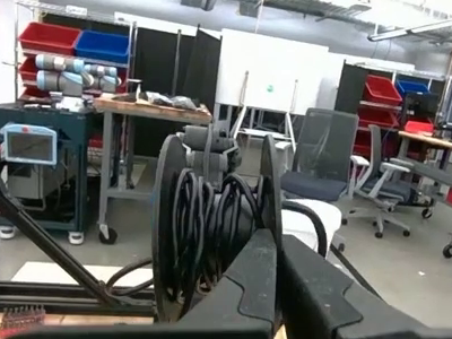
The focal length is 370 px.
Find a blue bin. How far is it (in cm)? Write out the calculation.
Position in the image: (103, 46)
Endpoints: (77, 43), (127, 50)
Size in pixels = √((127 - 77)² + (50 - 43)²) = 50 px
Actual size ≈ 46.4 cm
Depth = focal length · actual size / size in pixels = 370 · 46.4 / 50 = 343.4 cm
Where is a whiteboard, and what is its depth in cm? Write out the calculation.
Position in the image: (279, 60)
Endpoints: (265, 108), (275, 38)
Size in pixels = √((275 - 265)² + (108 - 38)²) = 71 px
Actual size ≈ 90.3 cm
Depth = focal length · actual size / size in pixels = 370 · 90.3 / 71 = 470.6 cm
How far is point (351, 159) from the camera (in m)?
2.892
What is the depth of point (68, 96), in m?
2.294
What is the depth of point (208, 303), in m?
0.064
